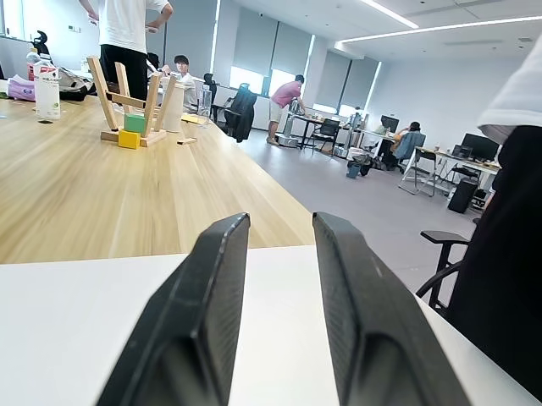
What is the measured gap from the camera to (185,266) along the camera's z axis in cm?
6.3

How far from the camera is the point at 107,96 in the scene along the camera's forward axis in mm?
763

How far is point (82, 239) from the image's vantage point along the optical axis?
33.6cm

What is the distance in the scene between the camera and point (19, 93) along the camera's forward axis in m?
0.942

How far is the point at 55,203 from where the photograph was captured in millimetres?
390

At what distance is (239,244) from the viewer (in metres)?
0.082

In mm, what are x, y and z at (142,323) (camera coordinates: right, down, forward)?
(-30, 24, 58)

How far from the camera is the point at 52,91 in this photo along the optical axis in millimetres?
806

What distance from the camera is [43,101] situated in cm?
80.3

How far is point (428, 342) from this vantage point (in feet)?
0.175
